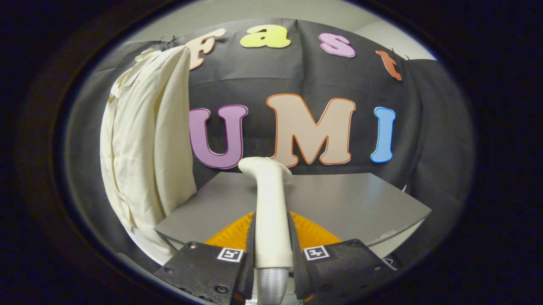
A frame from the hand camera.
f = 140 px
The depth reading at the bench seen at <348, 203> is 25 centimetres.
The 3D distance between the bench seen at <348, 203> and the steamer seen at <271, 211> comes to 20 centimetres.
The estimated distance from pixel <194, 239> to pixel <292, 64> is 66 centimetres.
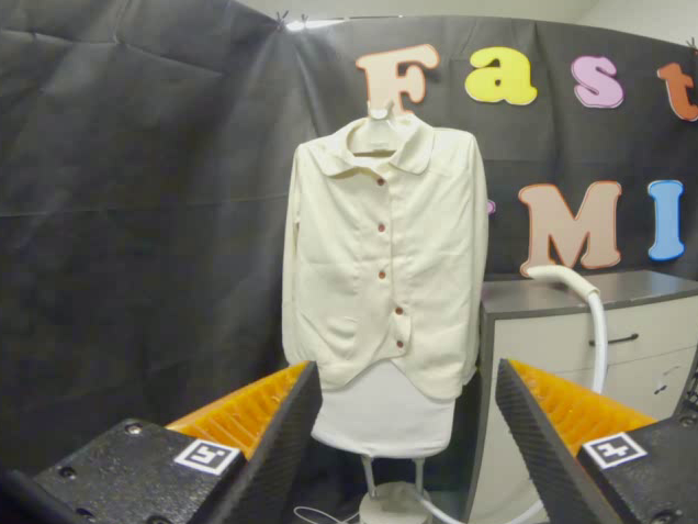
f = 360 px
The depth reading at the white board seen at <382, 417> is 70 centimetres.
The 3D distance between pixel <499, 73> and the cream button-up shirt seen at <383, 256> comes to 79 centimetres.
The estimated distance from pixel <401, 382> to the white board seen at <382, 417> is 11 centimetres.
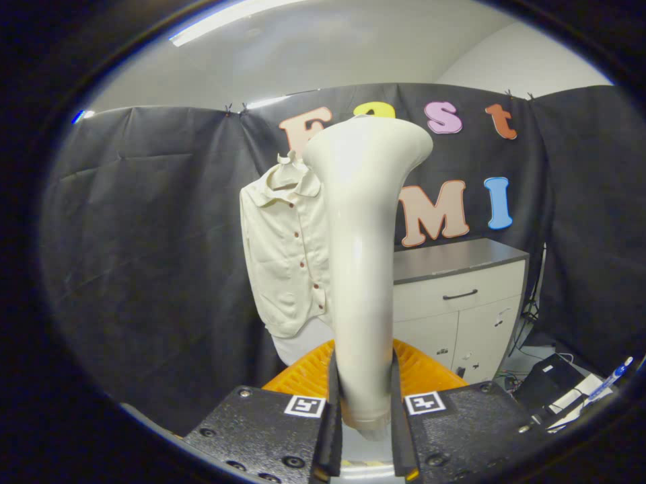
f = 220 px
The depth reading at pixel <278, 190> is 69 centimetres.
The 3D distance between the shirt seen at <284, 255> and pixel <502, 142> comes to 120 centimetres.
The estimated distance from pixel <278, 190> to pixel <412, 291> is 54 centimetres.
